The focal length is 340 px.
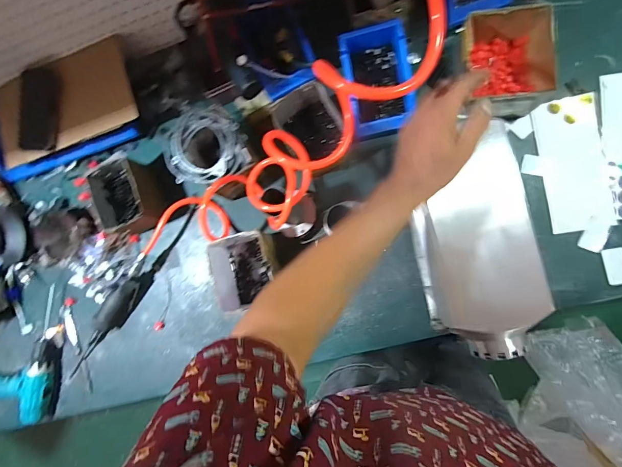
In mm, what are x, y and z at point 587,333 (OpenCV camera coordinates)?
(780, 283, 944)

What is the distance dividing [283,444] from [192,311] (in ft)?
1.971

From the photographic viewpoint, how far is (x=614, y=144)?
61.4 cm

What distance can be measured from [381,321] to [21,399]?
2.638 feet

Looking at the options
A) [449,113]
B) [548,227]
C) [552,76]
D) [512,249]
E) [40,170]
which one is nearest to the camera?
[449,113]

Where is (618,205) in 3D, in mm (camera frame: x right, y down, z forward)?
(560, -50, 614)

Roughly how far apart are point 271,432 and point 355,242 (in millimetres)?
209

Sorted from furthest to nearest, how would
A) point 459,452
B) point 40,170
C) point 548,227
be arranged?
point 40,170 > point 548,227 > point 459,452

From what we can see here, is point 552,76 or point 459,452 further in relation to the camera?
point 552,76

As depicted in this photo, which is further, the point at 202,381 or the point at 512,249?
the point at 512,249

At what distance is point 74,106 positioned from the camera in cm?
72.1

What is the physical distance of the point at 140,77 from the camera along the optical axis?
0.759 m

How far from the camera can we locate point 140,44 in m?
0.734

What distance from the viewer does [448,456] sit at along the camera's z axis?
0.756 feet

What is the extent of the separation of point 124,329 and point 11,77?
0.588 m

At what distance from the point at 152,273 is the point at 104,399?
0.319 m

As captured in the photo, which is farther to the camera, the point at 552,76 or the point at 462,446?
the point at 552,76

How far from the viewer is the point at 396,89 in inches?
14.01

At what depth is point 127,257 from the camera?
785 millimetres

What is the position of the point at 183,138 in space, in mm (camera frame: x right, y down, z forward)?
(-240, -180, 650)

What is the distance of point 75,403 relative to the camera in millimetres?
801

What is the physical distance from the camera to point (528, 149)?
0.644 metres

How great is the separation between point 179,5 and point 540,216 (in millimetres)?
804
